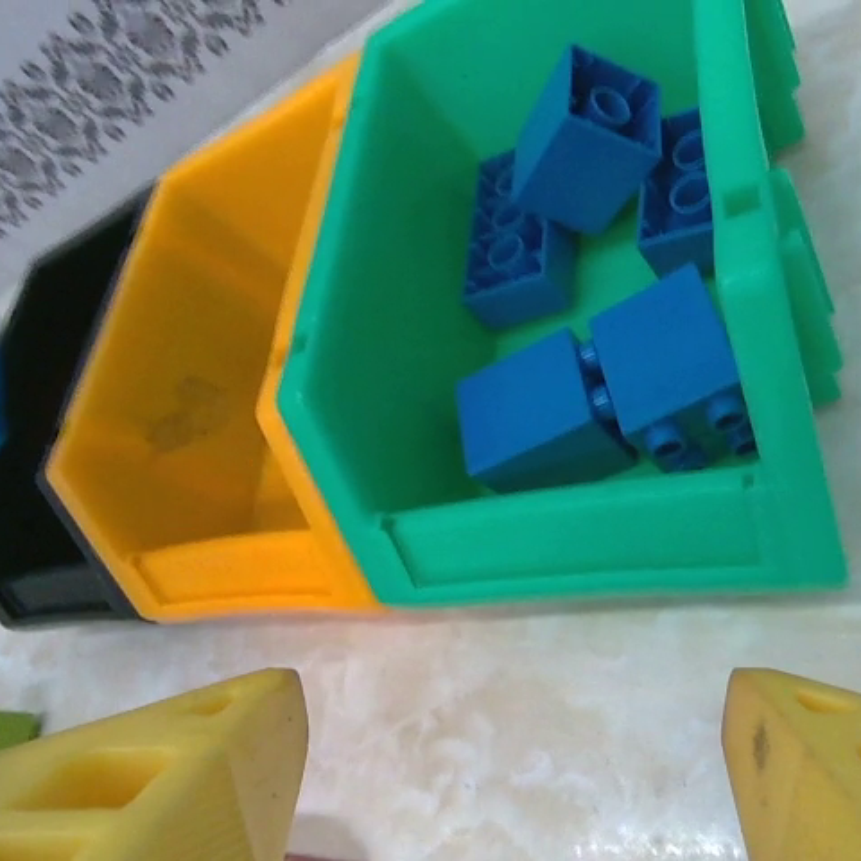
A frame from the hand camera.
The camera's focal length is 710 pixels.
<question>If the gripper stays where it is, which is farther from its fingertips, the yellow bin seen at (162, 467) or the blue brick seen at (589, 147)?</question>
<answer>yellow bin</answer>
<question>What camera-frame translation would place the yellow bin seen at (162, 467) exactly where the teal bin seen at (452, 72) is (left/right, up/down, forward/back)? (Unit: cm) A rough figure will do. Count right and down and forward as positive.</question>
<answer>(11, -13, -3)</answer>
